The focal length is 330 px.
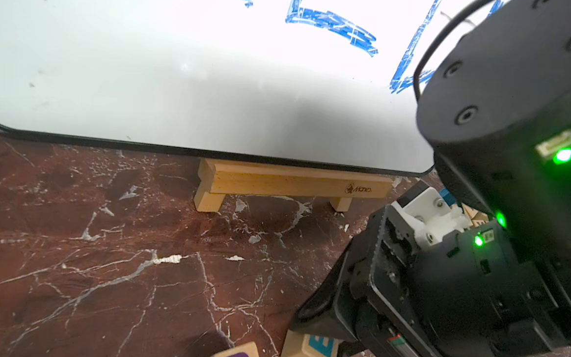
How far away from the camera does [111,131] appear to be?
0.638ft

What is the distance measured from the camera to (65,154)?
0.231 metres

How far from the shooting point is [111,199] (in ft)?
0.758

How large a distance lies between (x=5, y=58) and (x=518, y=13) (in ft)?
0.684

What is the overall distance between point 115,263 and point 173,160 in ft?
0.326

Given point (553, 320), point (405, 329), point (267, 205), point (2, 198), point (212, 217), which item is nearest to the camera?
point (553, 320)

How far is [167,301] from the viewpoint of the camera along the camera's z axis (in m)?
0.213

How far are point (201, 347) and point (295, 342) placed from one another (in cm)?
6.7

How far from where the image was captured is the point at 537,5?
0.352 ft

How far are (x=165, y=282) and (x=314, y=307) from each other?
0.104m

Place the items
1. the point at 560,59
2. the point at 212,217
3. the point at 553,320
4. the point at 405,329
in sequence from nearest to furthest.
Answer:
the point at 560,59
the point at 553,320
the point at 405,329
the point at 212,217

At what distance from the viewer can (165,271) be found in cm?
22.4

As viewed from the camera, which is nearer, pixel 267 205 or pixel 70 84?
pixel 70 84

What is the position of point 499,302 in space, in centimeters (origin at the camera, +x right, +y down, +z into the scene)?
(8.8, 4.9, 13.8)

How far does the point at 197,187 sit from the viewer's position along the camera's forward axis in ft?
0.914

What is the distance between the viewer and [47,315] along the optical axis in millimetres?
173

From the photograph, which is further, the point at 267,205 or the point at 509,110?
the point at 267,205

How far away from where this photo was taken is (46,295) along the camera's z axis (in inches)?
7.01

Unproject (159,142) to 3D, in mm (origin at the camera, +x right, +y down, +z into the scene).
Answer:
(-83, -21, 213)

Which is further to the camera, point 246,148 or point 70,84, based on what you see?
point 246,148

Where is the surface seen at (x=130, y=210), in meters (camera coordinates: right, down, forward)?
(-0.114, 0.023, 0.234)

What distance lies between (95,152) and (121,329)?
126 mm

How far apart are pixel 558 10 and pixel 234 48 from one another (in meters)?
0.158
